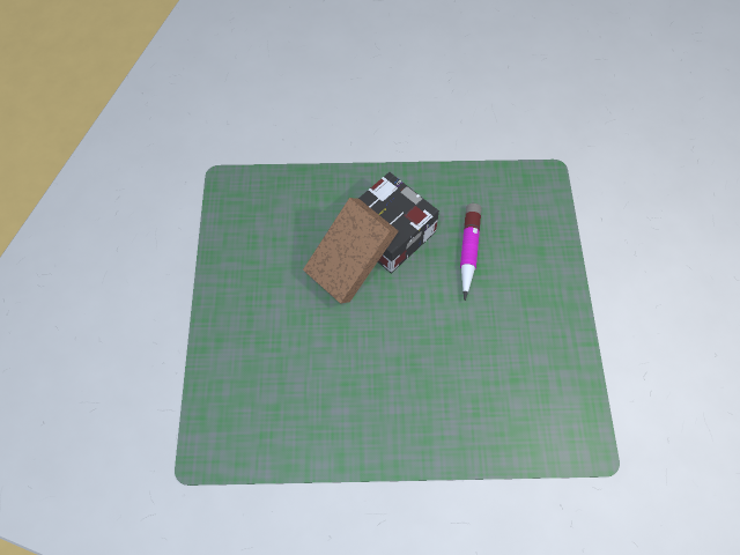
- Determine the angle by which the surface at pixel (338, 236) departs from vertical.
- 51 deg.
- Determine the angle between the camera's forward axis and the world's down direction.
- 27 deg.
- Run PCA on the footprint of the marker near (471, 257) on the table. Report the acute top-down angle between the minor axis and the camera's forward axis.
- 82 deg.
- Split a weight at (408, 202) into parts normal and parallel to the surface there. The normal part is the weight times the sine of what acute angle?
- 90 deg.
